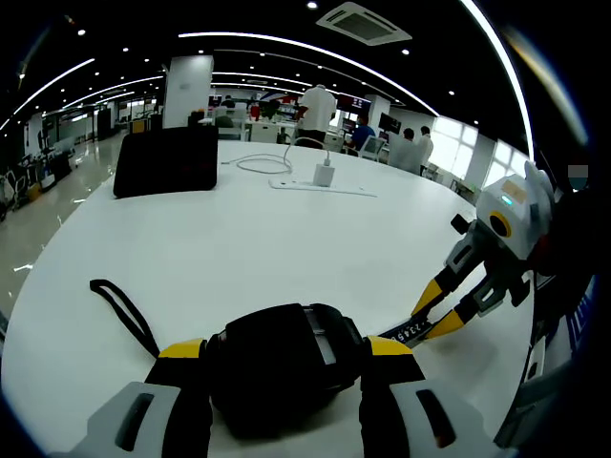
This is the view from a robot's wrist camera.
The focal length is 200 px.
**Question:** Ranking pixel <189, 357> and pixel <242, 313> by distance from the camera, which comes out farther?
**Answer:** pixel <242, 313>

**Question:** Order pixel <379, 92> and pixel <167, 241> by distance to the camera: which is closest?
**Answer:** pixel <167, 241>

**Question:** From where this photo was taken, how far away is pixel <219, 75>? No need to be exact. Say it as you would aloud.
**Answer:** one hundred sixty-two inches

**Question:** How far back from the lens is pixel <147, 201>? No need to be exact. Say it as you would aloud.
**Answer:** eleven inches

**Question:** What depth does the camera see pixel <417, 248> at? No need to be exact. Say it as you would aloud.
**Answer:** thirteen inches

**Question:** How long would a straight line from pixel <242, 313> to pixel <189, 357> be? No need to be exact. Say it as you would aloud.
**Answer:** four inches

